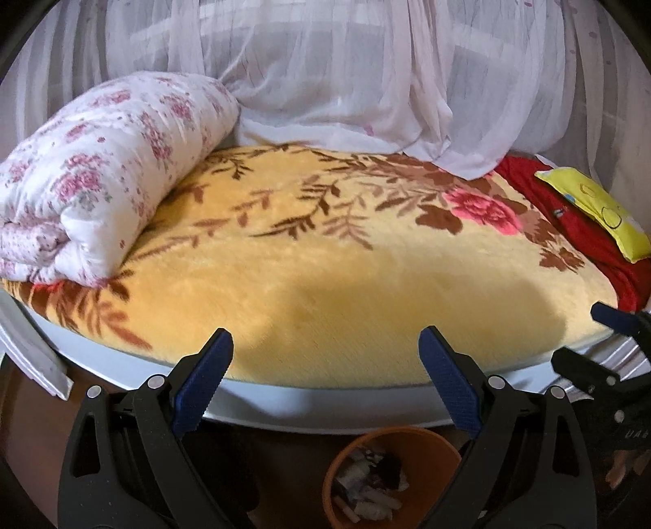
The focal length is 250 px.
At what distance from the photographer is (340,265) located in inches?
11.01

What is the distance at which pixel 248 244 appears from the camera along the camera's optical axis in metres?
0.305

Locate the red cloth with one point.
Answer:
[570,231]

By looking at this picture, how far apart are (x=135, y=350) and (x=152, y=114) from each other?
0.355 meters

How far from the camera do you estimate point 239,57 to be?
1.616 ft

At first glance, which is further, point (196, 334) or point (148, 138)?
point (148, 138)

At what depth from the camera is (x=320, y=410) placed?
37.9cm

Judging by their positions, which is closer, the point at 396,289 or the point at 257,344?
the point at 257,344

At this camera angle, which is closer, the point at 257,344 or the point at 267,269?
the point at 257,344

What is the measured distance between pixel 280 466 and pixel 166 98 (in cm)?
83.1

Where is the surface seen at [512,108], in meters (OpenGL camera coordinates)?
(0.541, 0.455, -0.468)

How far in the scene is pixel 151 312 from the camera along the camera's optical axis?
0.670ft

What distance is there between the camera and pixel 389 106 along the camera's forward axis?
22.20 inches

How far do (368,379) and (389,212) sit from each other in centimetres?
29.7

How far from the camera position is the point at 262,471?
0.438 meters

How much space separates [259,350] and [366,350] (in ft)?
0.309

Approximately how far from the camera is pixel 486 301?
23.2 cm

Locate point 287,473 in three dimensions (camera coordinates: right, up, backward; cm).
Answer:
(-9.7, -50.7, -44.4)
